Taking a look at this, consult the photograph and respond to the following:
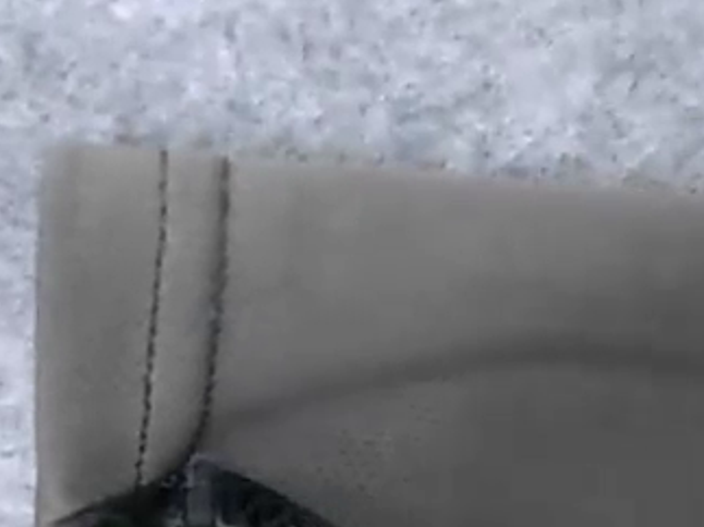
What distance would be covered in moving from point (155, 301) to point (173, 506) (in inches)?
0.95

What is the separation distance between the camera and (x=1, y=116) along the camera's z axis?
11.4 cm

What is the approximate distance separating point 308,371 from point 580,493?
0.037 metres

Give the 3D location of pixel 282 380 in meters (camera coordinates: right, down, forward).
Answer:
(-0.008, 0.014, 0.119)

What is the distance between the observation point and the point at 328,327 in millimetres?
119

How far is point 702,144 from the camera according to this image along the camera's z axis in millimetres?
125

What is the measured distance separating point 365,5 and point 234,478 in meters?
0.057

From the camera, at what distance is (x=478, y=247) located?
0.120 metres

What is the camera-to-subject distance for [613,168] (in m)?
0.124

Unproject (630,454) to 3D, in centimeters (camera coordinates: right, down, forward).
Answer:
(3.4, 2.3, 12.4)

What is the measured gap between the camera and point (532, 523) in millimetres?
124

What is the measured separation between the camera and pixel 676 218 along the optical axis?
0.123 meters

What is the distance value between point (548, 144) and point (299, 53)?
0.104ft

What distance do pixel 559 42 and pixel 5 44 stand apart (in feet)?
0.213

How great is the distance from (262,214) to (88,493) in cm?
4.0

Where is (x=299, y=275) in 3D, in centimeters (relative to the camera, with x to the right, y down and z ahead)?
(-0.6, 0.1, 11.8)

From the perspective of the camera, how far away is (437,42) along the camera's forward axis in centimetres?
12.0

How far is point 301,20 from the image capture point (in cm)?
11.8
